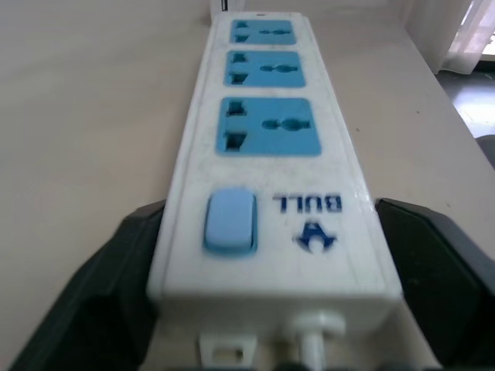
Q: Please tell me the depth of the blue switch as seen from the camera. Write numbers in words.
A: seven centimetres
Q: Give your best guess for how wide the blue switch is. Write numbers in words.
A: one centimetre
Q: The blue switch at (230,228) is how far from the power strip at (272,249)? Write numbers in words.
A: one centimetre
